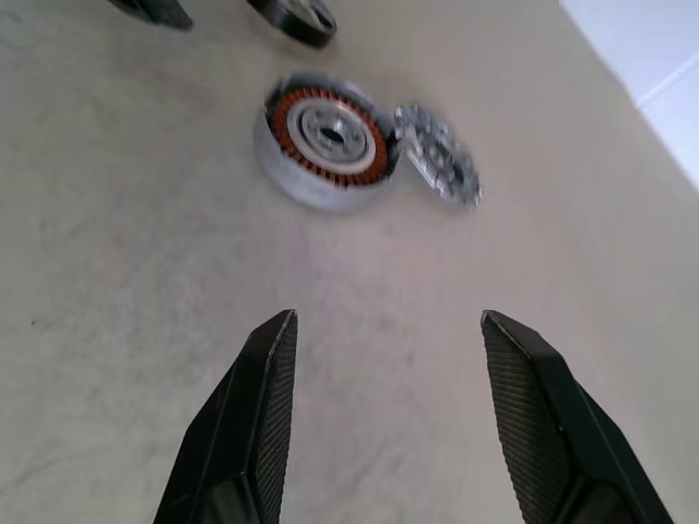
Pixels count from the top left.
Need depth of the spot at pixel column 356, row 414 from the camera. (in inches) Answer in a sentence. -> The distance from the camera to the spot at pixel column 356, row 414 is 8 inches.
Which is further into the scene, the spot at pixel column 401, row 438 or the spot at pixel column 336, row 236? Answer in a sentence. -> In terms of distance to the camera, between the spot at pixel column 401, row 438 and the spot at pixel column 336, row 236 the larger belongs to the spot at pixel column 336, row 236.
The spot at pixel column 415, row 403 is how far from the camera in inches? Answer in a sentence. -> The distance between the camera and the spot at pixel column 415, row 403 comes out to 9 inches.
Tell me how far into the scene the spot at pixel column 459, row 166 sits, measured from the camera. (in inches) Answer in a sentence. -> Measured from the camera, the spot at pixel column 459, row 166 is 13 inches away.
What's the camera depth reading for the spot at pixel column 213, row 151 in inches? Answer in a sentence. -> Along the camera's viewing axis, the spot at pixel column 213, row 151 is 10 inches out.
